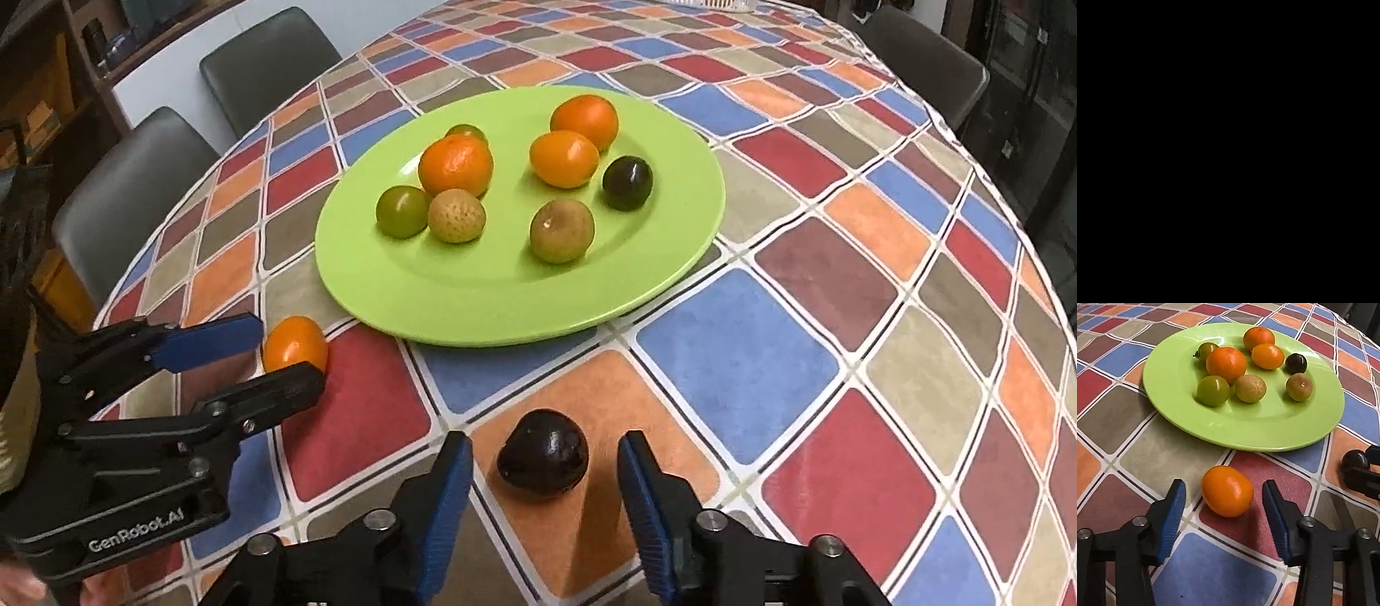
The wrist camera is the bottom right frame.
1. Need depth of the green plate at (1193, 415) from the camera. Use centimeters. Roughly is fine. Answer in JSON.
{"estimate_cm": 16}
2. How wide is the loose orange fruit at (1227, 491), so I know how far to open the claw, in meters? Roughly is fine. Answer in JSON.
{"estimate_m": 0.03}
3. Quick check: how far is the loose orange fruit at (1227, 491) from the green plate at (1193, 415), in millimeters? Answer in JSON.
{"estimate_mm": 71}
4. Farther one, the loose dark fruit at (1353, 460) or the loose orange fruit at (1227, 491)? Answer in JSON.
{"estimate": "loose dark fruit"}
